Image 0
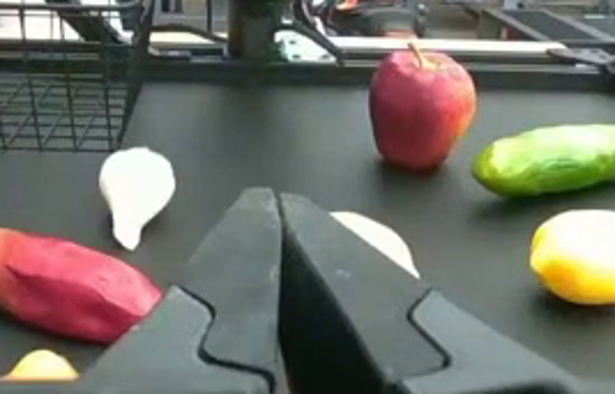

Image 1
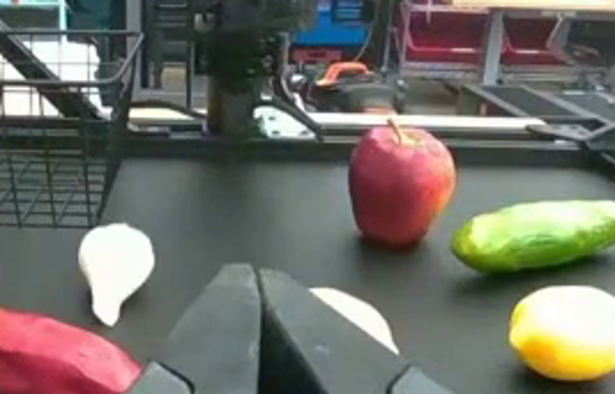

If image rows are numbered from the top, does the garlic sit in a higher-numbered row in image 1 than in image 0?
yes
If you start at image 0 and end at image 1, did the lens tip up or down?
up
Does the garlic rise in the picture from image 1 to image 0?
yes
